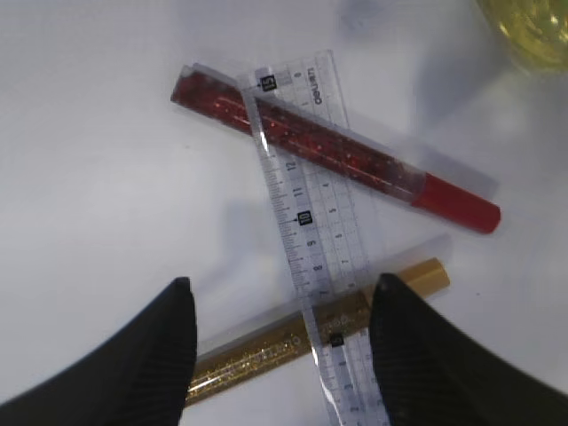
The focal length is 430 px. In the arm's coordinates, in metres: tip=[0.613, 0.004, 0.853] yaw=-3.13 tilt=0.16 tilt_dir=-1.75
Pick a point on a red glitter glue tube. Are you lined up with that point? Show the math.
Red glitter glue tube: pixel (333, 151)
Spot straight below the gripper: (274, 221)
Gap right in the image ~ 0.021 m
Gap up in the image ~ 0.030 m
Image right, in the arm's axes = (cos(yaw), sin(yaw)) = (cos(-3.13), sin(-3.13)) = (-1.000, -0.012)
Image up, in the arm's axes = (-sin(yaw), cos(yaw)) = (0.012, -1.000)
Move = gap right * image right + gap up * image up = 0.021 * (-1.000, -0.012) + 0.030 * (0.012, -1.000) = (-0.021, -0.030) m
New position = tip + move = (0.613, 0.004) + (-0.021, -0.030) = (0.592, -0.026) m
Distance to move = sqrt((-0.021)**2 + (-0.030)**2) = 0.037 m
Lined up (within 0.02 m)? 0.037 >= 0.02, so no
